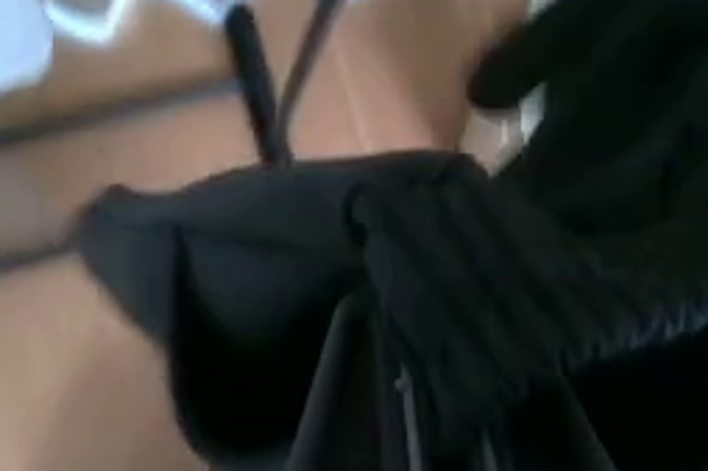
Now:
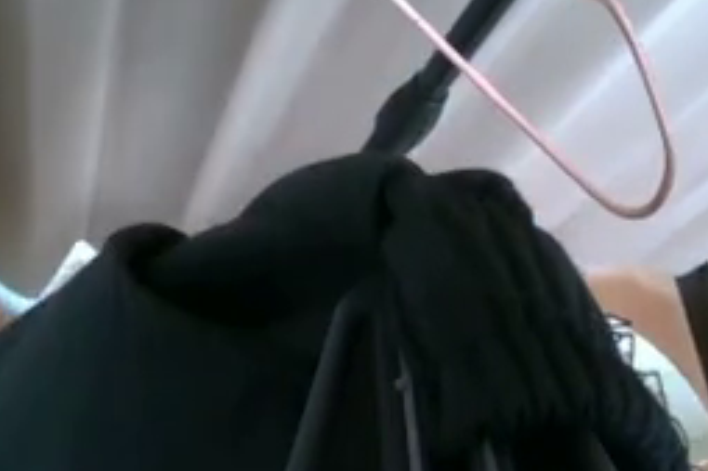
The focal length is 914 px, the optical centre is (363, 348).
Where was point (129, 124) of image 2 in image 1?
out of view
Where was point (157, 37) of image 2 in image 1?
out of view
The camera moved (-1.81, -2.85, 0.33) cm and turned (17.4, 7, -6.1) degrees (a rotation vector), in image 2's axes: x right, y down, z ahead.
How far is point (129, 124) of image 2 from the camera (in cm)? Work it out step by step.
In image 1: out of view, so can't triangulate
Depth ≈ 101.5 cm
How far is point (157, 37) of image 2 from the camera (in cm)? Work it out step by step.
In image 1: out of view, so can't triangulate
Depth ≈ 86.9 cm
